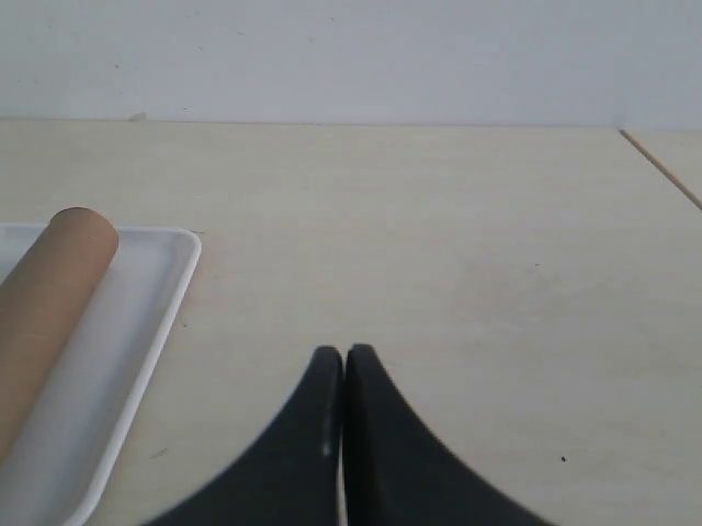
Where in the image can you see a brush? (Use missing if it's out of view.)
missing
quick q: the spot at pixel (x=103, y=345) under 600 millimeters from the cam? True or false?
True
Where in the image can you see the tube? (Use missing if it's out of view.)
(x=49, y=279)
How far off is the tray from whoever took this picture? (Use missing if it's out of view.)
I'd estimate 376 millimeters.
